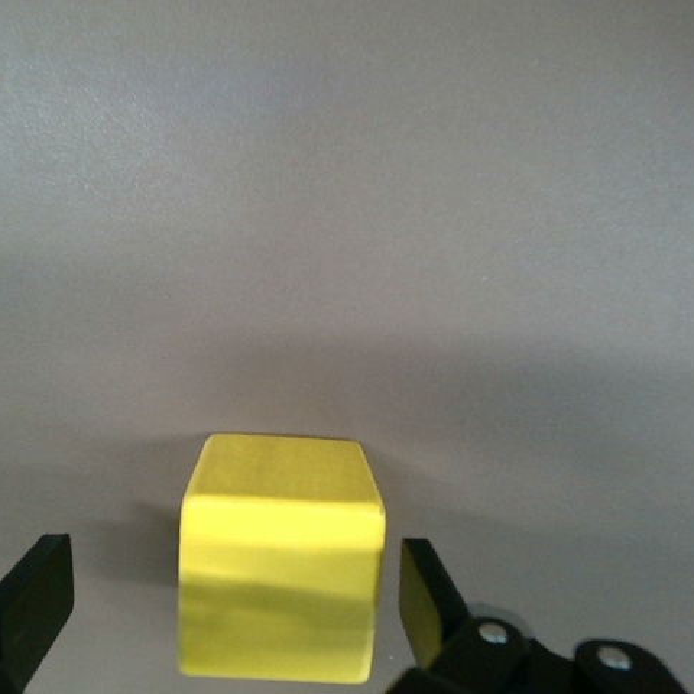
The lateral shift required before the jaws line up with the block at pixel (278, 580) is 11 mm right.
